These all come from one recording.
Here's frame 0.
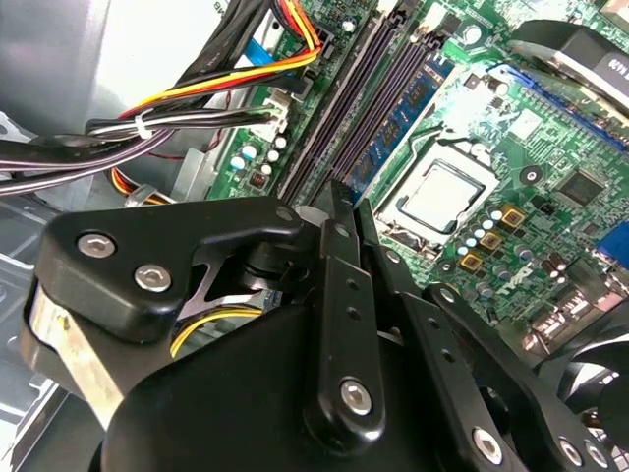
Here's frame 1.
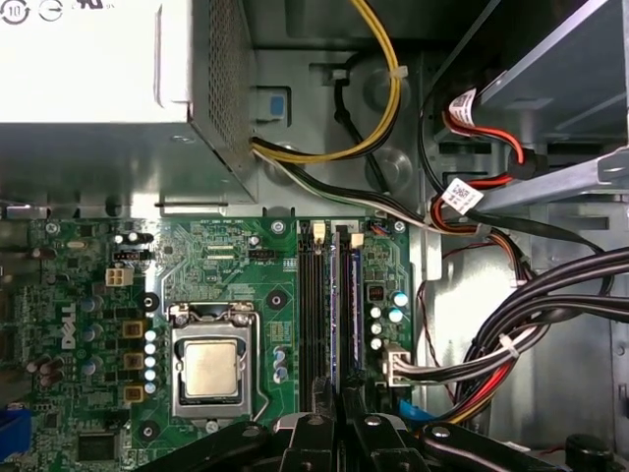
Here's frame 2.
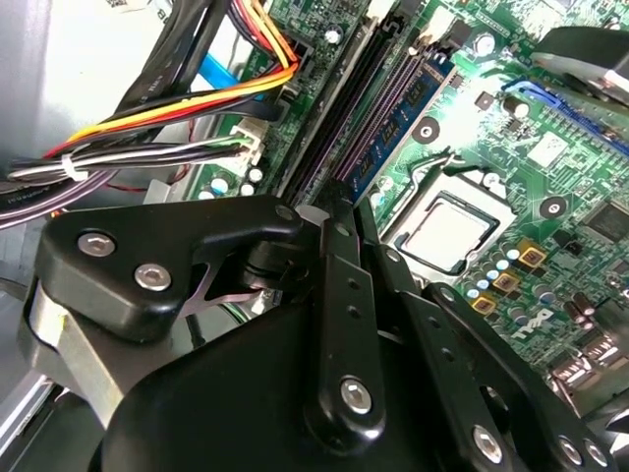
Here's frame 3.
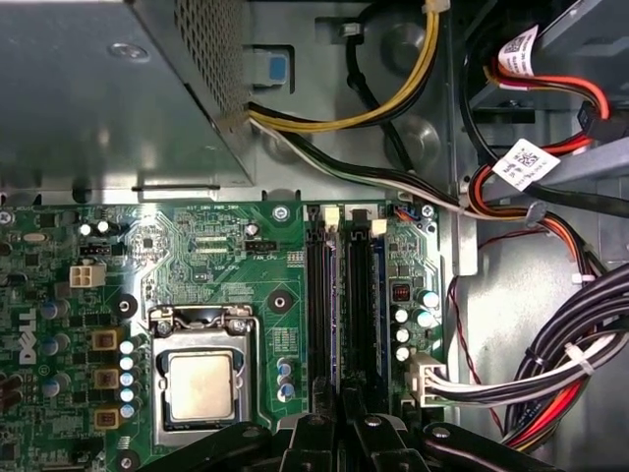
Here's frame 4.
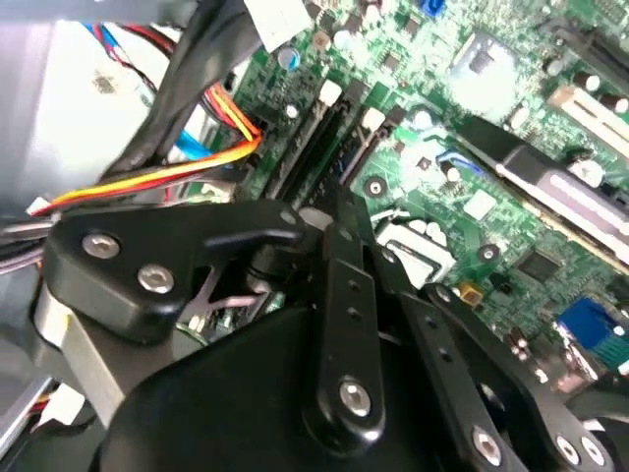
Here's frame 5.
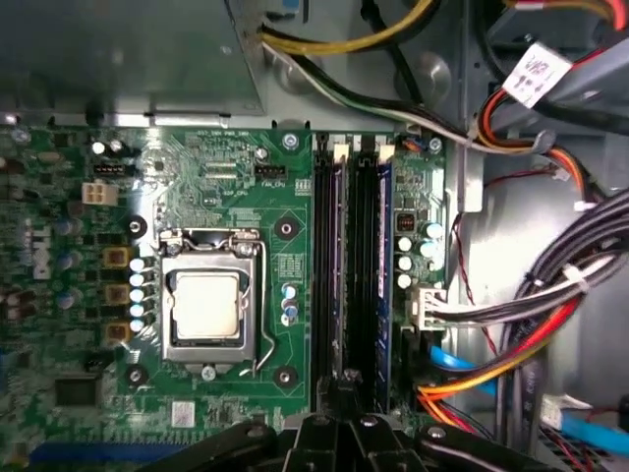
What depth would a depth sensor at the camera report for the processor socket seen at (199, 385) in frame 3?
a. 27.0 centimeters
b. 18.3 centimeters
b. 18.3 centimeters

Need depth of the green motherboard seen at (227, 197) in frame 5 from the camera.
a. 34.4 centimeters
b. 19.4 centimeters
b. 19.4 centimeters

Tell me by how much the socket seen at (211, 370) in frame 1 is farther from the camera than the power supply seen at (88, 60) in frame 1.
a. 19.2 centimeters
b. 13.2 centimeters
b. 13.2 centimeters

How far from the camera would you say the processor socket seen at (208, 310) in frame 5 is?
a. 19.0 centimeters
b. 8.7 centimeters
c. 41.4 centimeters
a. 19.0 centimeters

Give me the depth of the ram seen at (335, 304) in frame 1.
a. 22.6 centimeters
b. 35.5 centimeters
a. 22.6 centimeters

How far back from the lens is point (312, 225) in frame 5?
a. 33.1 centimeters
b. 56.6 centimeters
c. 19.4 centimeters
c. 19.4 centimeters

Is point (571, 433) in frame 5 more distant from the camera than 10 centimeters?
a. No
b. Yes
b. Yes

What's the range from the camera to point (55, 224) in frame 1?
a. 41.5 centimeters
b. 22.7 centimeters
b. 22.7 centimeters

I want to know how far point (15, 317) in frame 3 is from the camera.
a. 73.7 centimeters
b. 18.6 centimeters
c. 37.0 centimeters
b. 18.6 centimeters

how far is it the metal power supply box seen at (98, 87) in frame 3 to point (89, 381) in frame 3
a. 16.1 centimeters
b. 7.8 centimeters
a. 16.1 centimeters

